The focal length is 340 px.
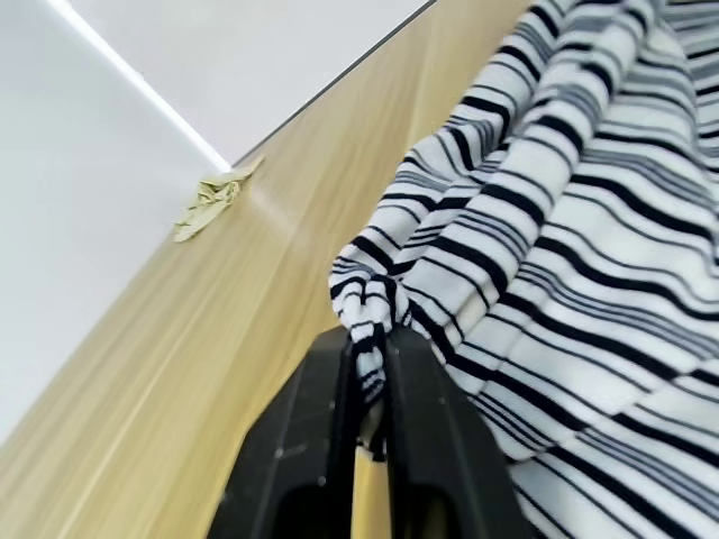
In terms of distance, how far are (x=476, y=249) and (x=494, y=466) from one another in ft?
0.235

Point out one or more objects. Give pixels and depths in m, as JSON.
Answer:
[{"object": "small pale scrap", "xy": [215, 201], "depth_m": 0.610}]

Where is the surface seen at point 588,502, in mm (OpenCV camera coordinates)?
(55, 51, 83)

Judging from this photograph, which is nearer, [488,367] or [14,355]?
[488,367]

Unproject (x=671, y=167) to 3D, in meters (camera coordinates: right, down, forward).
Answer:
(0.106, -0.043, 0.117)

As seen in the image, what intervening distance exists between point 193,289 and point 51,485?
0.709 ft

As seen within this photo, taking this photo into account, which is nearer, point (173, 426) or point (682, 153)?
point (682, 153)

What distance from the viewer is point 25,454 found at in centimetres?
39.2

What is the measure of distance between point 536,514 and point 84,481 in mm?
327

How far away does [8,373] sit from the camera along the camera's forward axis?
19.73 inches

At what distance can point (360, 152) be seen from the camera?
0.327 meters

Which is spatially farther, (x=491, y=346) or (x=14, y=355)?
(x=14, y=355)

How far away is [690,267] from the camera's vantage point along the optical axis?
99mm

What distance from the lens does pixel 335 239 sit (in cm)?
25.3

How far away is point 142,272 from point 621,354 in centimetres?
74.5

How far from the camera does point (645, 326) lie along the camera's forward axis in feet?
0.314

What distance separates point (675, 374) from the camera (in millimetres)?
87

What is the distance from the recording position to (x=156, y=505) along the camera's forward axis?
0.633 feet
